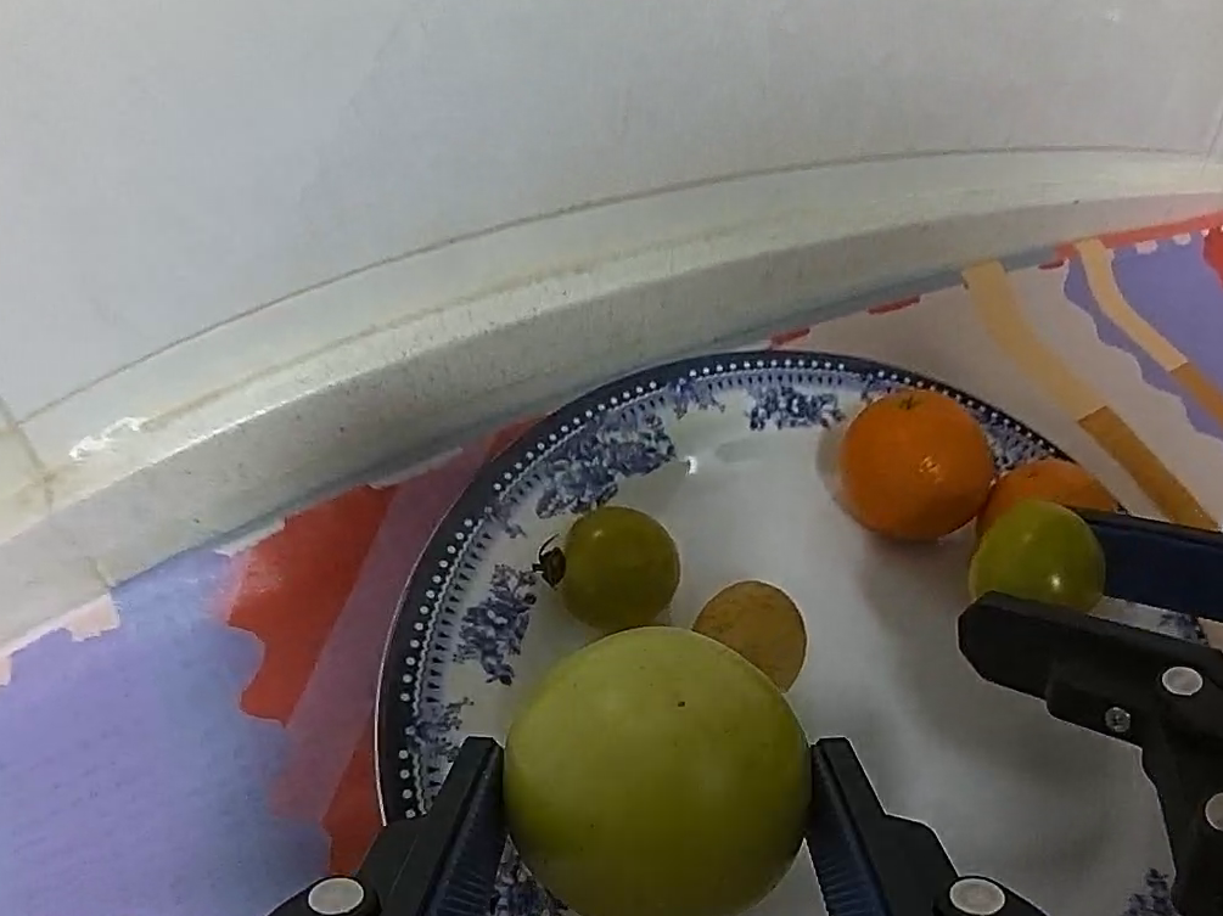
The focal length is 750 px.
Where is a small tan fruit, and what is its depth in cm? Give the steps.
Pixel: (755, 629)
Edges: (715, 595), (806, 656)
Size in pixels = sqrt((806 - 715)^2 + (656 - 595)^2) = 110 px
True size: about 2.5 cm
Distance from the camera = focal length * true size / size in pixels = 750 * 2.5 / 110 = 17.0 cm
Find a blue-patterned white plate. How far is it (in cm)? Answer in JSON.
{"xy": [969, 810], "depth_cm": 15.8}
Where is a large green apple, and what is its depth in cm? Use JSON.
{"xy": [656, 797], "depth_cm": 9.0}
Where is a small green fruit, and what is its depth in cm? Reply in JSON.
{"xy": [1034, 550], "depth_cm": 13.7}
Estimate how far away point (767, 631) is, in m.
0.159
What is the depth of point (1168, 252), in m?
0.317
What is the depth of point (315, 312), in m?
0.163
